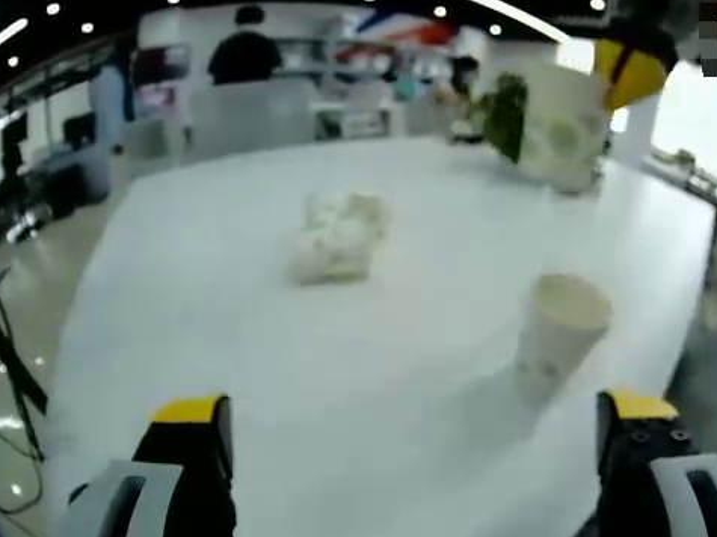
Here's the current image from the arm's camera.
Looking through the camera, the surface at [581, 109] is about 0.145 m away.
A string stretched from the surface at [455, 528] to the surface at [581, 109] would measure 0.282 m.
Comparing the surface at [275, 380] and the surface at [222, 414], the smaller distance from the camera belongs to the surface at [222, 414].
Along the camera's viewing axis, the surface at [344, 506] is 0.172 m out.
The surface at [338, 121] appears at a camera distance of 2.714 m.
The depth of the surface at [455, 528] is 0.152 m.
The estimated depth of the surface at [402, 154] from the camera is 1.001 m.
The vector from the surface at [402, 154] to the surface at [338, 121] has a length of 1.992 m.
